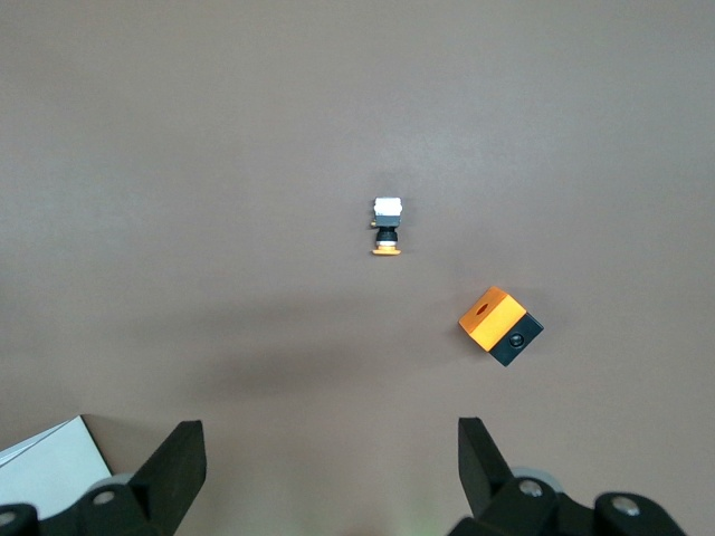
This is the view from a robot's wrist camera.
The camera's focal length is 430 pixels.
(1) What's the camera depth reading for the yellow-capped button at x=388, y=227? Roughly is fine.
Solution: 58 centimeters
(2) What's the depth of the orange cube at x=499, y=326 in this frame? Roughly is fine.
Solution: 54 centimeters
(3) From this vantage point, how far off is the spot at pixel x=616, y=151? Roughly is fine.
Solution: 59 centimeters
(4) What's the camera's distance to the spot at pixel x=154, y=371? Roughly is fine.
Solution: 64 centimeters
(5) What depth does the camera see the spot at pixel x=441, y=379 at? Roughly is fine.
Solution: 63 centimeters
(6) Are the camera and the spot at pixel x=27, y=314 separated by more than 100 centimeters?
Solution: no
